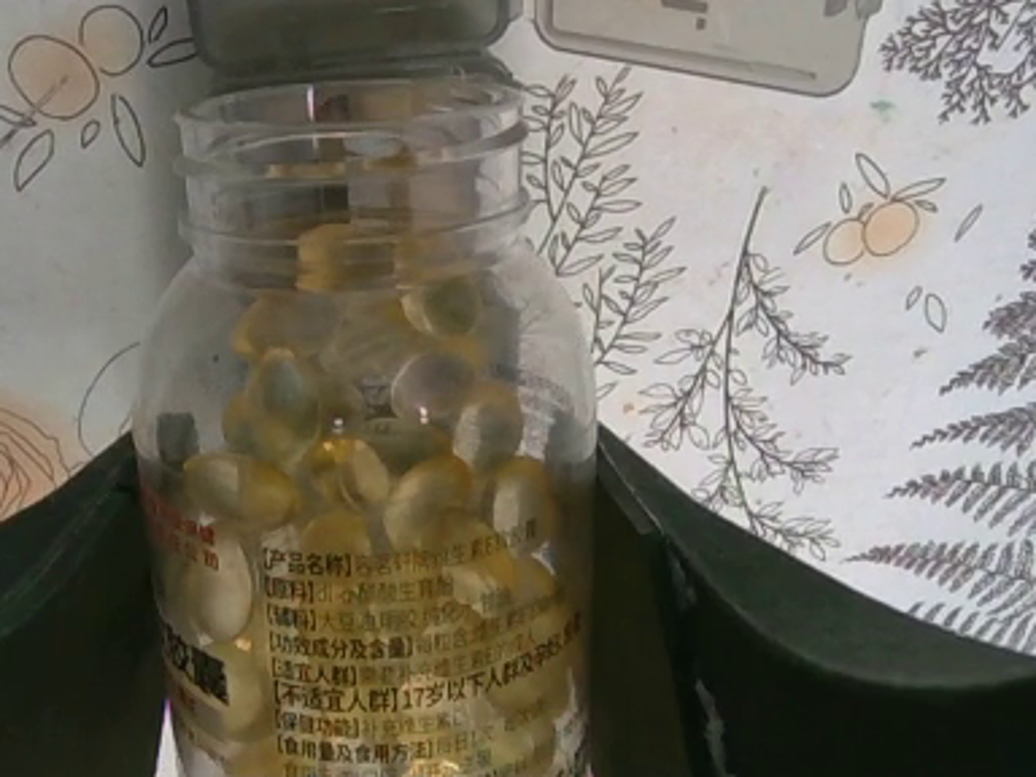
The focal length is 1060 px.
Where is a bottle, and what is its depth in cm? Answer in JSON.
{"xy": [368, 422], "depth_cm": 9.9}
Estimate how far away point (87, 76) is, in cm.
14.9
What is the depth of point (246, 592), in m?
0.102
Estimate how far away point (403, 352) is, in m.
0.101
